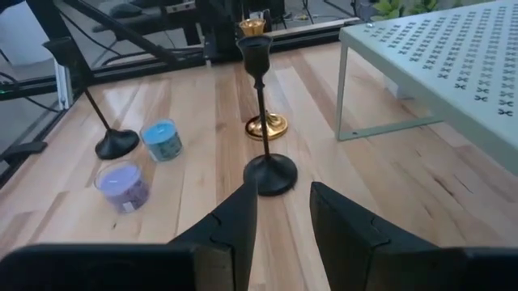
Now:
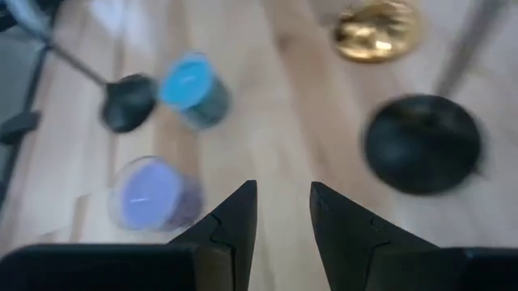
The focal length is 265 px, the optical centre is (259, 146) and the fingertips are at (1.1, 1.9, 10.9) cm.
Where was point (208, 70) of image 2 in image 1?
[173, 128]
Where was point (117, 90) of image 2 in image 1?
[112, 134]
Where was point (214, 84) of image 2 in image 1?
[175, 135]
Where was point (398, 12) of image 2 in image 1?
[278, 120]
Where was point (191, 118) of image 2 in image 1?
[155, 153]
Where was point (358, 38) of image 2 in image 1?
[257, 128]
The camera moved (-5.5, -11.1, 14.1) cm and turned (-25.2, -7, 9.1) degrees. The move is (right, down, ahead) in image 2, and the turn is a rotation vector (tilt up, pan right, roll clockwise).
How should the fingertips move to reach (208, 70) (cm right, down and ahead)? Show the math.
Match in image 1: (173, 128)
Lens distortion: small
Without the rotation = (173, 128) rotated by (25.2, 7, -9.1) degrees = (188, 16)
Disparity in y = 16 - 70 = -54 px
Pixels from centre = 16 - 146 = -130 px
Depth = (focal length * move down - pixels from centre * move ahead) / disparity = (265 * (-11.1) - (-130) * 14.1) / (-54) = (-2941.5 - (-1833)) / (-54) = -1108.5 / (-54) = 20.5 cm
Right of the camera = (x - centre x) * depth / focal length = (208 - 259) * 20.5 / 265 = -3.9 cm
Down from the camera = (y - centre y) * depth / focal length = (70 - 146) * 20.5 / 265 = -5.9 cm
From the fingertips = (right, down, depth) - fingertips = (-3.9, -5.9, 20.5) - (1.1, 1.9, 10.9) = (-5.0, -7.8, 9.6) cm
Between the fingers? no
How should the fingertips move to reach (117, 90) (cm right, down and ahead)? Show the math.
Match in image 1: (112, 134)
Lens distortion: small
Without the rotation = (112, 134) rotated by (25.2, 7, -9.1) degrees = (130, 35)
Disparity in y = 35 - 90 = -55 px
Pixels from centre = 35 - 146 = -111 px
Depth = (focal length * move down - pixels from centre * move ahead) / disparity = (265 * (-11.1) - (-111) * 14.1) / (-55) = (-2941.5 - (-1565.1)) / (-55) = -1376.4 / (-55) = 25.0 cm
Right of the camera ≈ -13.6 cm
Down from the camera ≈ -5.3 cm
From the fingertips = (right, down, depth) - fingertips = (-13.6, -5.3, 25.0) - (1.1, 1.9, 10.9) = (-14.7, -7.2, 14.1) cm
Between the fingers? no
